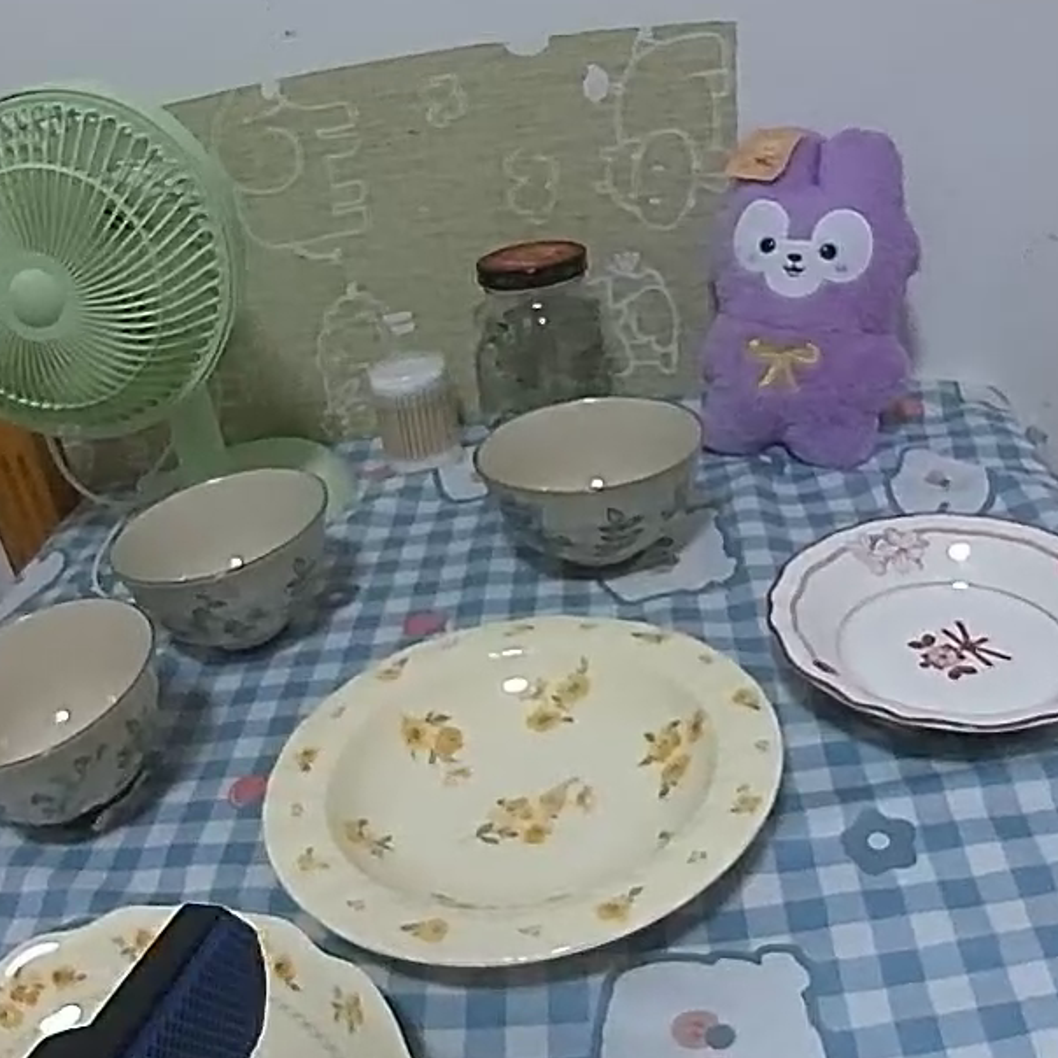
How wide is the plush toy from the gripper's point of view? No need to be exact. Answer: 12 cm
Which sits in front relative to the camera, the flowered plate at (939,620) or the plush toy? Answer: the flowered plate
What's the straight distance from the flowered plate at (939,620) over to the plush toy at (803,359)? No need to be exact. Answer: 22 cm
